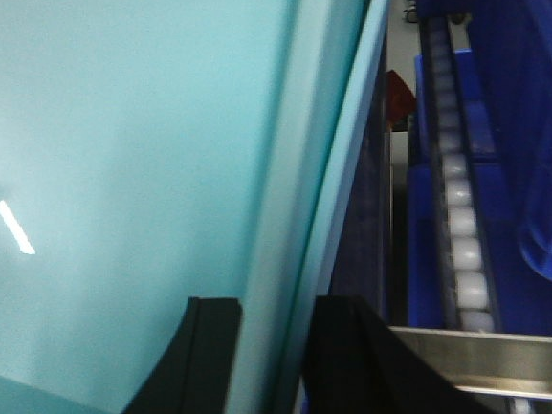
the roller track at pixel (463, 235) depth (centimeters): 42.5
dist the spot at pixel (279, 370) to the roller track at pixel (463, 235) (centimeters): 35.9
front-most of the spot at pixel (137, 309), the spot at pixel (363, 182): spot at pixel (137, 309)
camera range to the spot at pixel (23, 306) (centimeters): 18.1
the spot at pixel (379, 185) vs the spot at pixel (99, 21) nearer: spot at pixel (99, 21)
